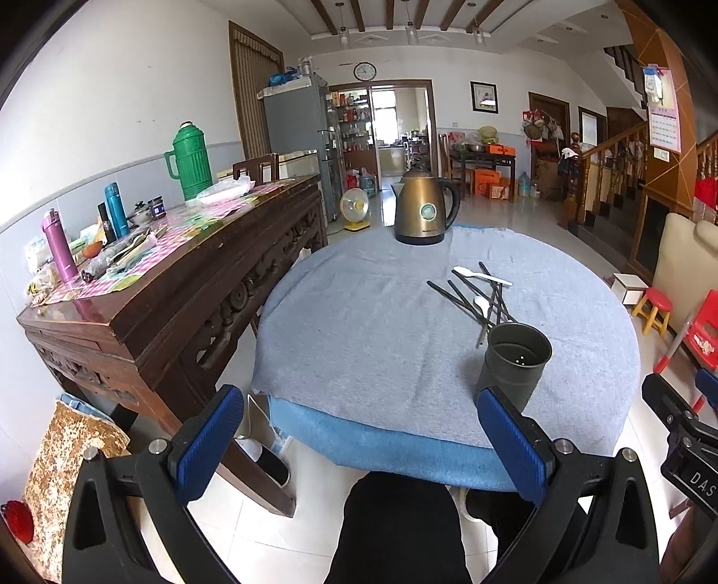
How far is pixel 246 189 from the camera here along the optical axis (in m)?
0.71

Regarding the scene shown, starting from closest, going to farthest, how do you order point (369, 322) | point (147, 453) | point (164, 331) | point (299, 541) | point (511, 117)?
point (147, 453)
point (164, 331)
point (369, 322)
point (299, 541)
point (511, 117)

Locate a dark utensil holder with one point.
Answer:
(514, 361)

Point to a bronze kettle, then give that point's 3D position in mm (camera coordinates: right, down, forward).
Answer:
(424,211), at (182, -267, 715)

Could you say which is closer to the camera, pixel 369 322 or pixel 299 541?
pixel 369 322

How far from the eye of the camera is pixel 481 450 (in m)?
0.26

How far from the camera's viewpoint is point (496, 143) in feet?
11.51

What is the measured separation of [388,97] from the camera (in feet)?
11.86

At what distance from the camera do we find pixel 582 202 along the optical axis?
219.2 centimetres

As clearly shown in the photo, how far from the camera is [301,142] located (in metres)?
2.54

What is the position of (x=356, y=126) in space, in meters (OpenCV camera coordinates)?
(-0.024, -3.012, 3.840)

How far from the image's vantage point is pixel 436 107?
349.3 cm

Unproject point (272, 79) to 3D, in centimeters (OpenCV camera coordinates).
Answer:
(-89.9, -239.9, 203.5)

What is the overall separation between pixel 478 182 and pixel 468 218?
4.582ft

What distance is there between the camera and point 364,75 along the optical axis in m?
3.28

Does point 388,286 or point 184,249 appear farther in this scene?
point 388,286

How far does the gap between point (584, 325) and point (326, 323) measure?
513mm

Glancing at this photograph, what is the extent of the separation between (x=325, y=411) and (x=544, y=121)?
560.1 centimetres

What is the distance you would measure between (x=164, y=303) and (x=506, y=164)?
446.8 centimetres
